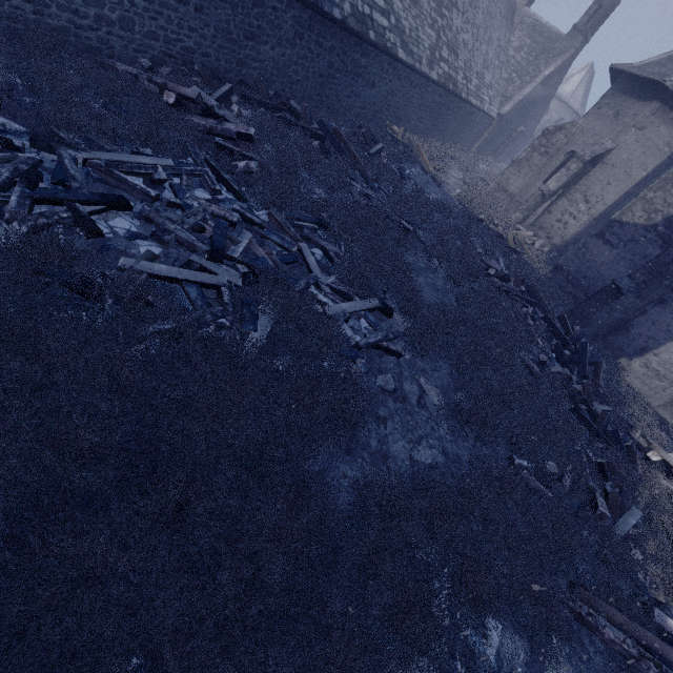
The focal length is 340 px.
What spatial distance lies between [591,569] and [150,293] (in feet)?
23.7

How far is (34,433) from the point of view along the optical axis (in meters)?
2.72

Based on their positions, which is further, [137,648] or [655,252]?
[655,252]

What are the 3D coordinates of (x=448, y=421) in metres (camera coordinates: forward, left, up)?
(5.61, -1.87, -1.41)

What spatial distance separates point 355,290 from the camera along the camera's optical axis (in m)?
6.39

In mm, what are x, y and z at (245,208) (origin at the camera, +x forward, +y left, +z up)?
(6488, 1754, 2464)

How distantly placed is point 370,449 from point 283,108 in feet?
33.3

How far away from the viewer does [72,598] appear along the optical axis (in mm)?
2420

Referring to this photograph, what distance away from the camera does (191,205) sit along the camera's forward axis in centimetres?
572

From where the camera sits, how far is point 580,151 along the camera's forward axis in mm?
15070

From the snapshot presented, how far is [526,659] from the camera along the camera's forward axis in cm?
392

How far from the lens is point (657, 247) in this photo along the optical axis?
1209 cm

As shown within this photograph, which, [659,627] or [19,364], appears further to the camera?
[659,627]

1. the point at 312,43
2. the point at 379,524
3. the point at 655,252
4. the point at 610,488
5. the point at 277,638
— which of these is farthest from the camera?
the point at 655,252

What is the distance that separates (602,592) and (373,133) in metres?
15.1

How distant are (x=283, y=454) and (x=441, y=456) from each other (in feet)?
9.19

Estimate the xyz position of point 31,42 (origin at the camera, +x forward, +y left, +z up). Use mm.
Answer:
(6066, 5507, 5299)

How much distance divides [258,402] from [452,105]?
865 inches

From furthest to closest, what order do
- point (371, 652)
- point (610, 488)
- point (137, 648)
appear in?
point (610, 488) → point (371, 652) → point (137, 648)

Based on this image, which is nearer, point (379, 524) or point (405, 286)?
point (379, 524)

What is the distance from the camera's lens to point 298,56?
33.7 feet

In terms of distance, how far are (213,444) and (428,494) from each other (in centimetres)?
279

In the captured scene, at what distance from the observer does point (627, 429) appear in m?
8.65
